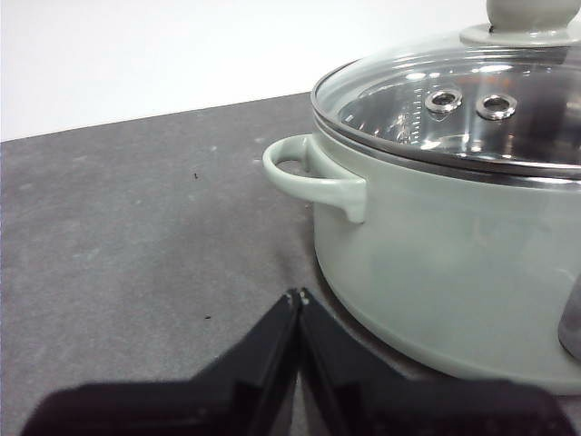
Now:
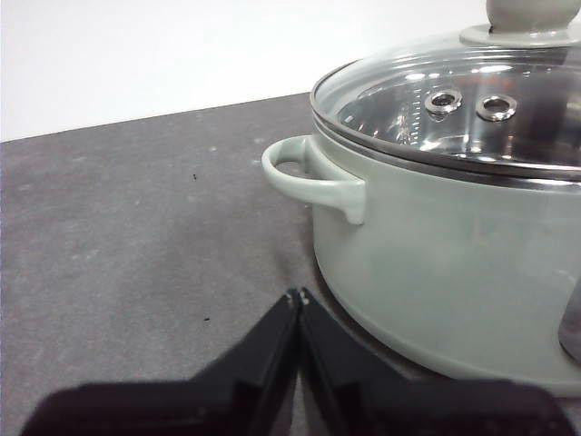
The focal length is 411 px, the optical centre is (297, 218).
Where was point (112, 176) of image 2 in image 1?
[112, 175]
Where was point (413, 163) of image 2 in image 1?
[414, 161]
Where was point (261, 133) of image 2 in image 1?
[262, 133]
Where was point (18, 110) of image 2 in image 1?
[19, 109]
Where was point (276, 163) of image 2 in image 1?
[277, 162]
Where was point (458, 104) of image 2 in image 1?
[459, 103]
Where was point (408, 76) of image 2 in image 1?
[408, 76]
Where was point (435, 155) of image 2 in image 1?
[436, 154]
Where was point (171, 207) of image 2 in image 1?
[172, 206]
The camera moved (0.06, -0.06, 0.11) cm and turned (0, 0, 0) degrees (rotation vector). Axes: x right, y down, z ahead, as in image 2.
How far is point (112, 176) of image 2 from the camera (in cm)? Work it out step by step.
Match in image 1: (112, 175)
Lens distortion: small
With the camera's turn undone = (112, 175) rotated by (0, 0, 0) degrees = (112, 175)
Parallax in y = 175 - 176 = -1 px, too small to triangulate
Depth by eye ≈ 52.9 cm
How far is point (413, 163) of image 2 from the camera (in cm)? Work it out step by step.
Match in image 1: (414, 161)
Lens distortion: small
With the camera's turn undone = (414, 161) rotated by (0, 0, 0) degrees = (414, 161)
Parallax in y = 161 - 163 = -2 px, too small to triangulate
Depth by eye ≈ 17.5 cm
